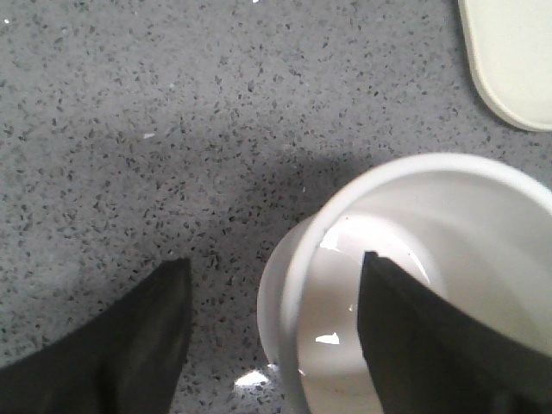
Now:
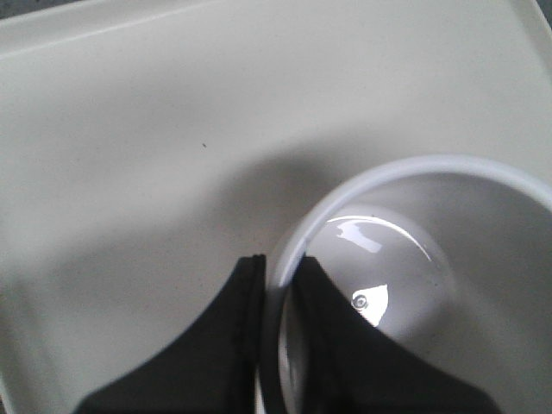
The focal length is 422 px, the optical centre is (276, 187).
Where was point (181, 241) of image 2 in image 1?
out of view
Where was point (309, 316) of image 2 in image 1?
on the gripper
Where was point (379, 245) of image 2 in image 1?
out of view
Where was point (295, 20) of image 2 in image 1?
out of view
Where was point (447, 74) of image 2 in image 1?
out of view
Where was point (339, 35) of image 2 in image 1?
out of view
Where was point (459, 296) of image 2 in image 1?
out of view
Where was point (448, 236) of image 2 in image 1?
out of view
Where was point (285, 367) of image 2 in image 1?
out of view
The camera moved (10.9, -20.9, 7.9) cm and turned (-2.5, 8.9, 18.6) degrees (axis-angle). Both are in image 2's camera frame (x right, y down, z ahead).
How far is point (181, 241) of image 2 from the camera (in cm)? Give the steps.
Match in image 1: out of view, so can't triangulate
Estimated depth ≈ 17.5 cm
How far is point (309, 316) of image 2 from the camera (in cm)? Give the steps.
Match in image 1: it moves with the camera, so can't triangulate
Estimated depth ≈ 8.7 cm
